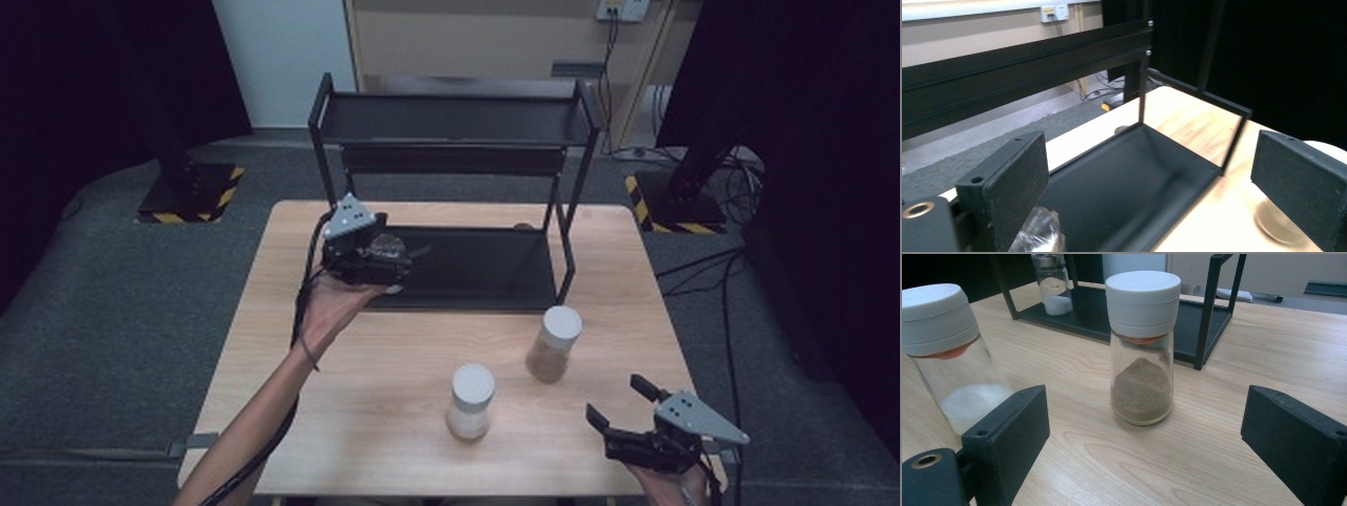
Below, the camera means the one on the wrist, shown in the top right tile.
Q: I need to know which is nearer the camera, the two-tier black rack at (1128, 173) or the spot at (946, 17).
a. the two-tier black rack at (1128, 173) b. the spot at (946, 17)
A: a. the two-tier black rack at (1128, 173)
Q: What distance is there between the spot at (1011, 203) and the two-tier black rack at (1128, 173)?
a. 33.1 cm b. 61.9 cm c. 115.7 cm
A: a. 33.1 cm
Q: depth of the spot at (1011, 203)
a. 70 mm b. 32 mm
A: a. 70 mm
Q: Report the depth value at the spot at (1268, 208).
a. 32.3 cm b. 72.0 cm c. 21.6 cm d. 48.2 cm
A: a. 32.3 cm
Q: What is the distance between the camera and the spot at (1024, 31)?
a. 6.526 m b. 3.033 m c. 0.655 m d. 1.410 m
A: d. 1.410 m
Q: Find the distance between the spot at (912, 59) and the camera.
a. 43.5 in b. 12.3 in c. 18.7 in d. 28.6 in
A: a. 43.5 in
